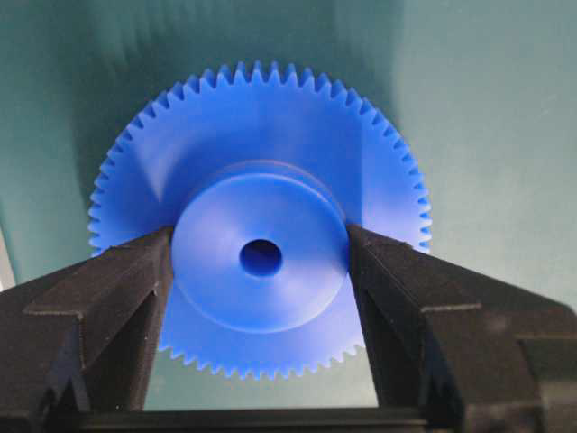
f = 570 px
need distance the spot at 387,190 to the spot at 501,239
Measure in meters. 0.055
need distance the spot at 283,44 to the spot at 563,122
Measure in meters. 0.089
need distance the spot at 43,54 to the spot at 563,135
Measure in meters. 0.158
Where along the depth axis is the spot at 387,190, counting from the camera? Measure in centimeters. 16.3
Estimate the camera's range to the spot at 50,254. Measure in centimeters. 19.2
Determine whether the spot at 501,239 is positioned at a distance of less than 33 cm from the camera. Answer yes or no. Yes
